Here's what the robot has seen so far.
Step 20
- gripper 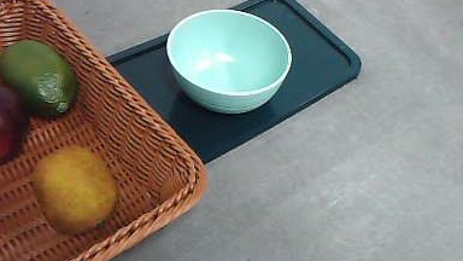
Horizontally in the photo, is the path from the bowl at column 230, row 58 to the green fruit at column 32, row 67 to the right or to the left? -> Left
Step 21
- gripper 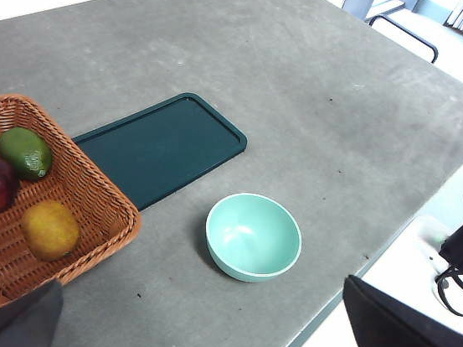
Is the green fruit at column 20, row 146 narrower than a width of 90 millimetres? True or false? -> True
